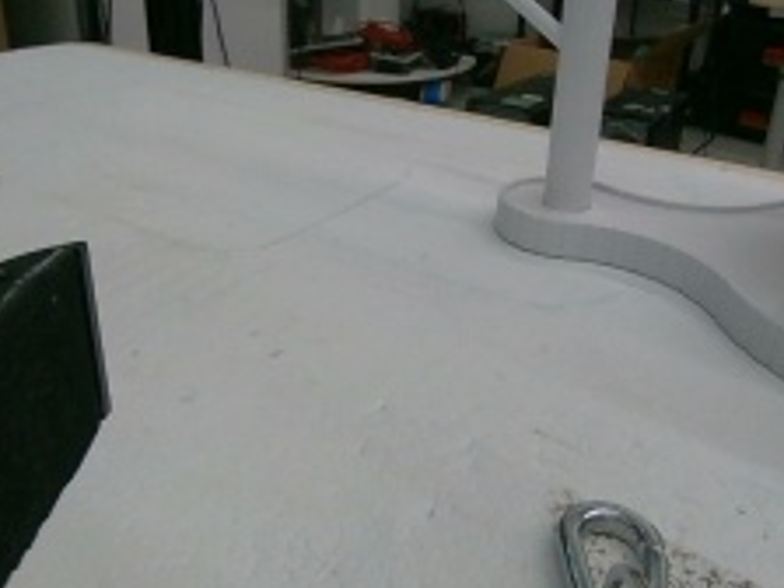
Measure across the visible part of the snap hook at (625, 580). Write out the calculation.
Real size ≈ 2.1 cm
Endpoints: (569, 585), (667, 577)
Size in pixels = sqrt((667 - 569)^2 + (585 - 577)^2) = 98 px
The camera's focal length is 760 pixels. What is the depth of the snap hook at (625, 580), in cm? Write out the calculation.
Distance = focal length * real size / size in pixels = 760 * 2.1 / 98 = 16.3 cm
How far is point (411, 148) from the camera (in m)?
0.43
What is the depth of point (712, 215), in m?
0.32
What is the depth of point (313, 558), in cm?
16.8
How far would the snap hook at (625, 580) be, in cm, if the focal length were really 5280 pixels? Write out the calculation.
Distance = focal length * real size / size in pixels = 5280 * 2.1 / 98 = 113.1 cm
